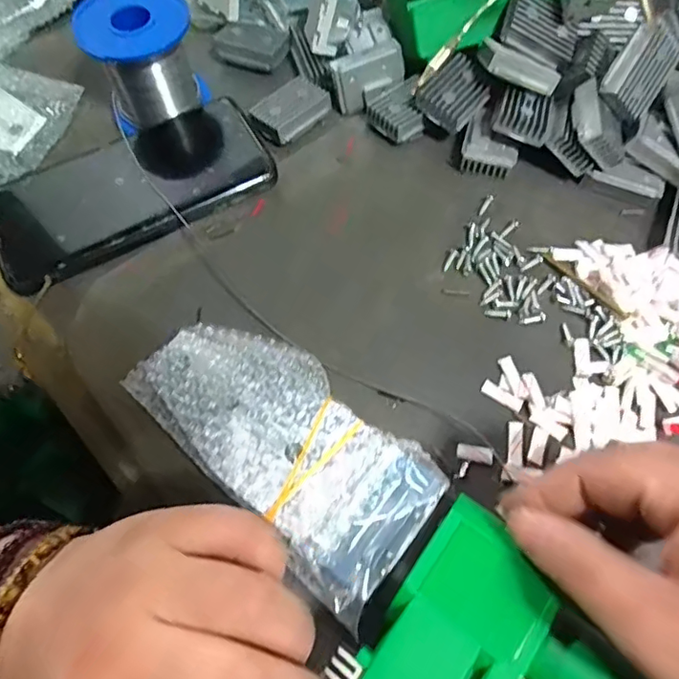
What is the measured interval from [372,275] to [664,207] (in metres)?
0.180

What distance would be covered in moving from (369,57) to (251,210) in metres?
0.123

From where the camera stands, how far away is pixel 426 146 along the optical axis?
34.8 cm

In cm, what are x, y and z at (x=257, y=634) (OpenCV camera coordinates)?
(-2.4, 8.8, 16.0)

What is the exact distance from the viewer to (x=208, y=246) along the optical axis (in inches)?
12.50

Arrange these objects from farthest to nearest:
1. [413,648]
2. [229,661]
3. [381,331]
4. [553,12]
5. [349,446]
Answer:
[553,12] → [381,331] → [349,446] → [413,648] → [229,661]

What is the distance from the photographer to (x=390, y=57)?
1.120 ft

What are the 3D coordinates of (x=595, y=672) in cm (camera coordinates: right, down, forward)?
(9.0, 11.7, 18.9)

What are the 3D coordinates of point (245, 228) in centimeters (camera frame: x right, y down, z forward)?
(-5.6, -6.7, 32.2)

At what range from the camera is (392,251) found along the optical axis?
31.2 cm

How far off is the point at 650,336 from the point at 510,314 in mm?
73

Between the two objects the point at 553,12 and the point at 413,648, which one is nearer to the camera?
the point at 413,648

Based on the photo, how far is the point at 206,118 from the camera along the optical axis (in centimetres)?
37.2

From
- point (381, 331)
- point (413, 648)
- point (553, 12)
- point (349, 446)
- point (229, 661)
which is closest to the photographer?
point (229, 661)

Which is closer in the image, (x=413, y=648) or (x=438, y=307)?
(x=413, y=648)

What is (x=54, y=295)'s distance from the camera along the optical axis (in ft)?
0.982

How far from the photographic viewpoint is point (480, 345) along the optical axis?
0.288 m

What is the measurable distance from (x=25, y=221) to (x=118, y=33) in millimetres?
118

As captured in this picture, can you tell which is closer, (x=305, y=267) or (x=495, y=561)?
(x=495, y=561)

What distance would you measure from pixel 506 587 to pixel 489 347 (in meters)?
0.127

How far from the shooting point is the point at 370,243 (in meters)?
0.314

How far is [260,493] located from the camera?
23.7cm

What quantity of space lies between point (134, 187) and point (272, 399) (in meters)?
0.161
